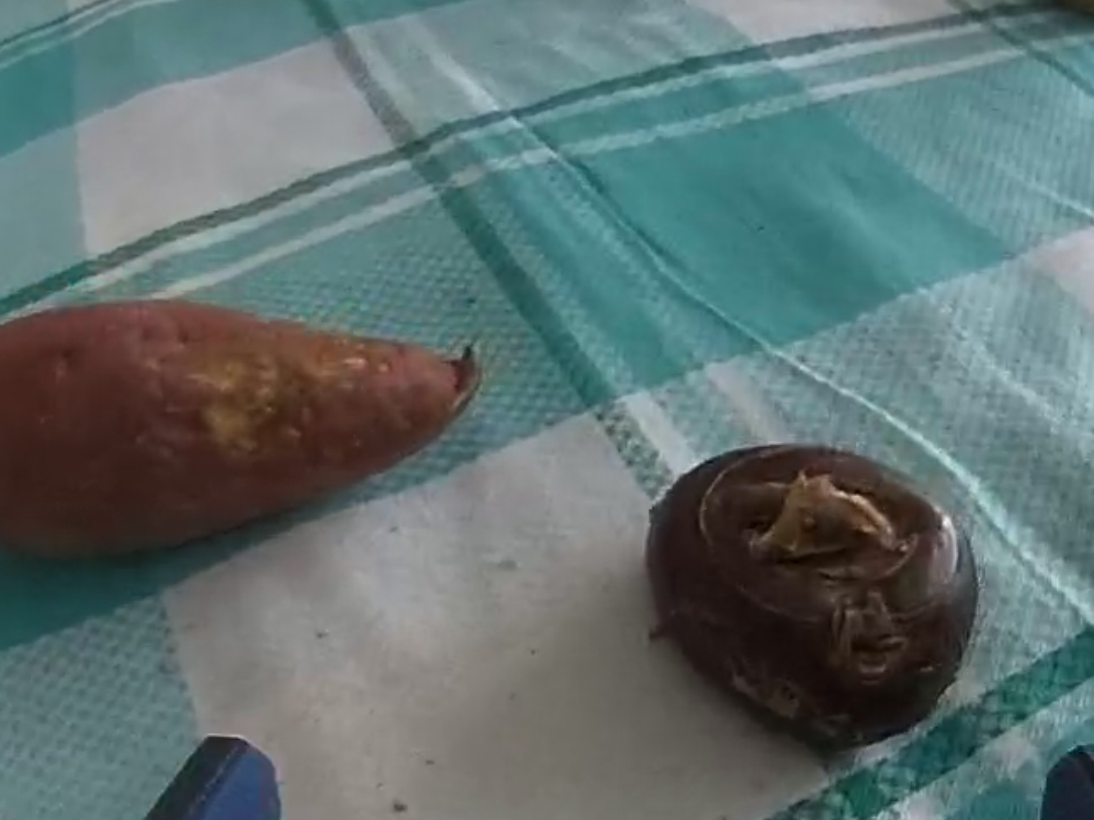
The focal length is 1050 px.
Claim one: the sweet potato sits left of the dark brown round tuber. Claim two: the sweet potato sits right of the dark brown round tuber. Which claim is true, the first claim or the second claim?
The first claim.
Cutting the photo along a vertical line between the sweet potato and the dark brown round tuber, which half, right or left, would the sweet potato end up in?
Left.
